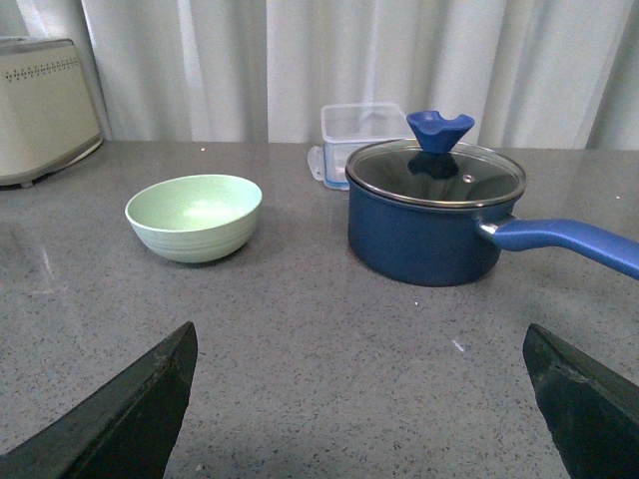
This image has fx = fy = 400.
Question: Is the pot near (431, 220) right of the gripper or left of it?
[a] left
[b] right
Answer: [b] right

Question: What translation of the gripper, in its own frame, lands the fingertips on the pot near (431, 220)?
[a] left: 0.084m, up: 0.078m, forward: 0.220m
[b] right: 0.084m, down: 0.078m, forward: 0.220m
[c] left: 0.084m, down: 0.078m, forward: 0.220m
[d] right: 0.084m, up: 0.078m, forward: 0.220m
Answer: [b] right: 0.084m, down: 0.078m, forward: 0.220m

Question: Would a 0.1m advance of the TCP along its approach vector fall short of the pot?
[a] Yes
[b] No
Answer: [a] Yes

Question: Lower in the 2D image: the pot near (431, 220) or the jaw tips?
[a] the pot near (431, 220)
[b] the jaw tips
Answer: [b] the jaw tips

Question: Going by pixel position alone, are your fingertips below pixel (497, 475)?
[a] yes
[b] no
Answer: [b] no

